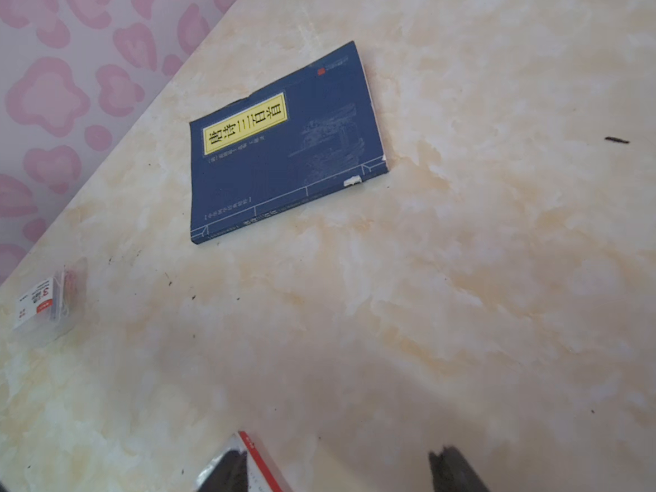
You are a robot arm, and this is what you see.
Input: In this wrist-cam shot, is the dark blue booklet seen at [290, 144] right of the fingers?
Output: nope
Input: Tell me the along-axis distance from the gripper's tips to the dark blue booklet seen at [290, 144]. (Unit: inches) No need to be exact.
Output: The dark blue booklet seen at [290, 144] is 11 inches ahead.
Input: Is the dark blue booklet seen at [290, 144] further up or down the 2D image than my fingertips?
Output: In the 2D image, the dark blue booklet seen at [290, 144] appears further up.
